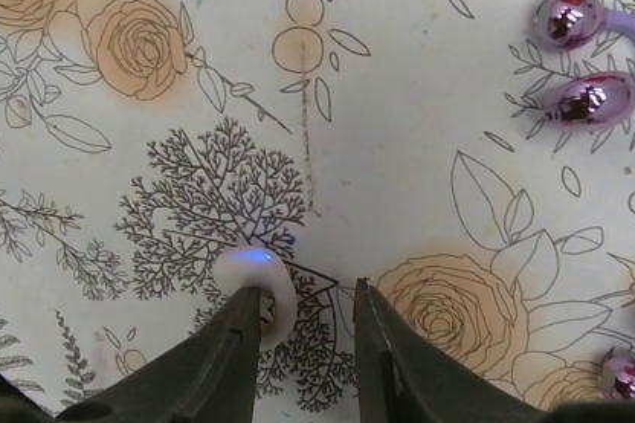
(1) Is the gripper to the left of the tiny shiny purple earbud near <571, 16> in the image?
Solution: Yes.
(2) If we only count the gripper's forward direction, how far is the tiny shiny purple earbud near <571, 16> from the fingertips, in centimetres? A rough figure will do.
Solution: The fingertips would come level with the tiny shiny purple earbud near <571, 16> after a forward move of 3 cm.
